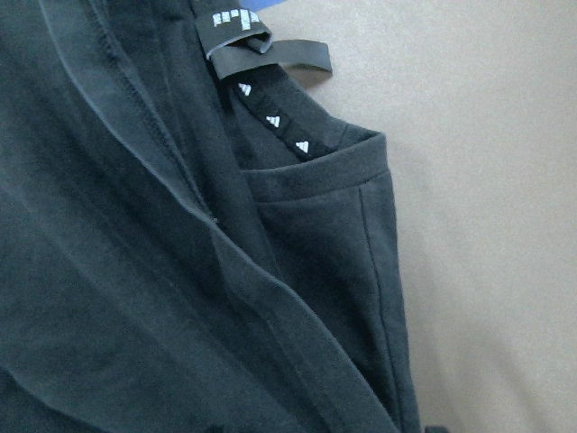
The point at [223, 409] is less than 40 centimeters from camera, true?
yes

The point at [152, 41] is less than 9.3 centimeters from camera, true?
no

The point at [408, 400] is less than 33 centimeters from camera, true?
yes

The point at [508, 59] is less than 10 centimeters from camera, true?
no

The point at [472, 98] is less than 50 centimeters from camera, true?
yes

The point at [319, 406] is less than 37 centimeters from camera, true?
yes

